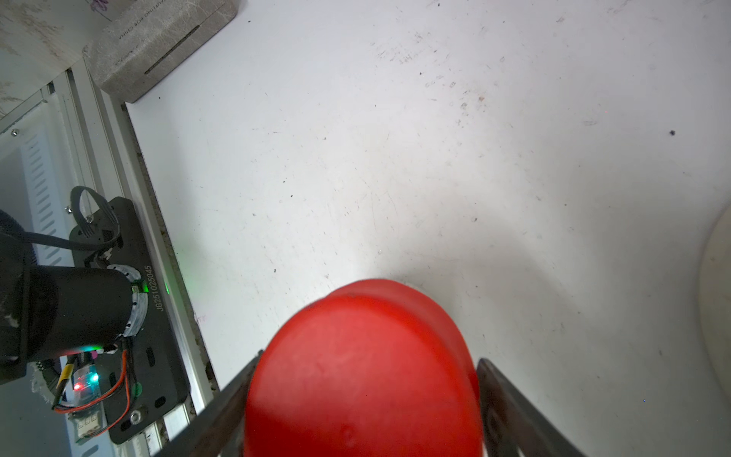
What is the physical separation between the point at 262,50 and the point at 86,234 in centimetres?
24.2

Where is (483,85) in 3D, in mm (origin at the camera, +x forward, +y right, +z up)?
(218, 98, 112)

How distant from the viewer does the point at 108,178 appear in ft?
0.912

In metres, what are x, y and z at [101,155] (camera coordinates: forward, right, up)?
(0.288, -0.301, 0.075)

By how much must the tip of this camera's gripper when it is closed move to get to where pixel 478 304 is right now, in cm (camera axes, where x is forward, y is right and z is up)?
(9.0, 7.9, -0.1)

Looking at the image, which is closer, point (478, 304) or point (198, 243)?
point (478, 304)

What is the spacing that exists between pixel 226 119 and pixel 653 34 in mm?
377

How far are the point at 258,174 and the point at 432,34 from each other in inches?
8.00

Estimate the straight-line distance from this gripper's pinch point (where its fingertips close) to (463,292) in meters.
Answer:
0.116

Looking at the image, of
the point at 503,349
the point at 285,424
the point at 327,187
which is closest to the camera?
the point at 285,424

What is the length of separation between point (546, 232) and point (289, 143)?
226 millimetres

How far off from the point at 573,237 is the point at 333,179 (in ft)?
0.617

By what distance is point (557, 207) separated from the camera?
18.8 cm

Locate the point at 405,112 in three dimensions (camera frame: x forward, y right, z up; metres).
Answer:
(0.227, 0.033, 0.094)

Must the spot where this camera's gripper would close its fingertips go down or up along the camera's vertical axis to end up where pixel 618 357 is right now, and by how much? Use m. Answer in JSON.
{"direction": "down", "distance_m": 0.027}

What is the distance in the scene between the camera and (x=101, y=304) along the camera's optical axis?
19.7 centimetres

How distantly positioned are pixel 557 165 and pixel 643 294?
97 millimetres

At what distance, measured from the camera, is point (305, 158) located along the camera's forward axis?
23.6 centimetres

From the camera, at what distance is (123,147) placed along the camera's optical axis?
283mm

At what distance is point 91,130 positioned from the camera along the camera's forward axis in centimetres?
29.9

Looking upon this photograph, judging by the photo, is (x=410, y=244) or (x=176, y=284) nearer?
(x=410, y=244)

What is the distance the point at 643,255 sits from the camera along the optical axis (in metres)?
0.172

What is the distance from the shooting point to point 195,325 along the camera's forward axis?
9.00 inches

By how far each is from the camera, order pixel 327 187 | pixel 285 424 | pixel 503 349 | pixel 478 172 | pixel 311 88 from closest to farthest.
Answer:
pixel 285 424, pixel 503 349, pixel 478 172, pixel 327 187, pixel 311 88

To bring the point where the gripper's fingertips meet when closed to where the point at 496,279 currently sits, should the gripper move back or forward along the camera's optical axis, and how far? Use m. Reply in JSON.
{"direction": "forward", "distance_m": 0.091}

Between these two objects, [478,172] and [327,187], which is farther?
[327,187]

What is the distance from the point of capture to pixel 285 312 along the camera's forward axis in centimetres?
21.1
